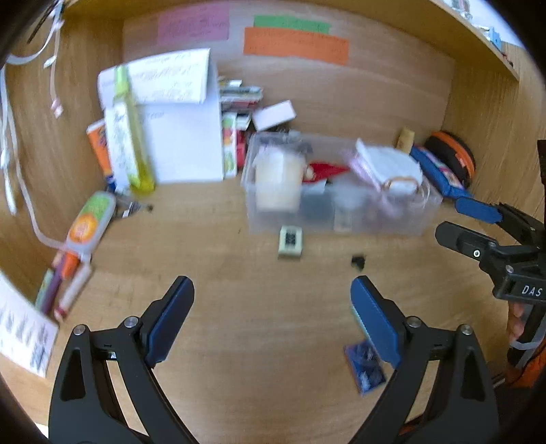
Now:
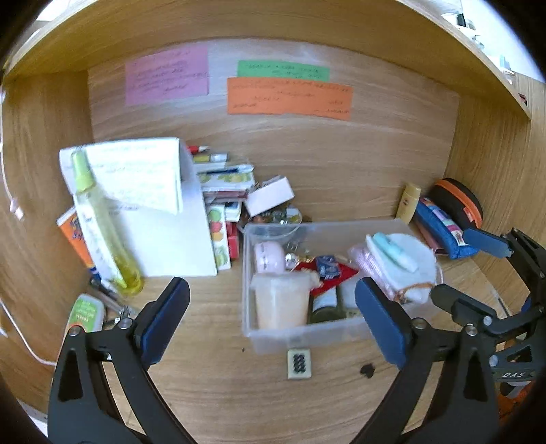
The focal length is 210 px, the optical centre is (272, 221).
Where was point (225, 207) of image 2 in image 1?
[237, 117]
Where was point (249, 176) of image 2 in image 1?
[259, 94]
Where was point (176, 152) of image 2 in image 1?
[206, 57]
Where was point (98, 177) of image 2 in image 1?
[134, 86]
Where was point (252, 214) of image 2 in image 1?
[258, 129]
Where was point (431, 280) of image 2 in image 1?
[416, 178]
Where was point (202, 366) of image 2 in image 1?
[199, 243]
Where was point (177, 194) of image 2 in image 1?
[202, 88]
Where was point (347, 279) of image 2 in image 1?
[339, 180]
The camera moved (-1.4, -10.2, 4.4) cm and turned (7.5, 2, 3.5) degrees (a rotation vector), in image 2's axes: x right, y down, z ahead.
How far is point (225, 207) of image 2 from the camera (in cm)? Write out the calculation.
In image 1: (237, 117)
Lens distortion: too large to triangulate
Depth by eye ≈ 27.7 cm
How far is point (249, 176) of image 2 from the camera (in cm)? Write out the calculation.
In image 1: (259, 94)
Lens distortion: too large to triangulate
Depth by eye ≈ 27.9 cm
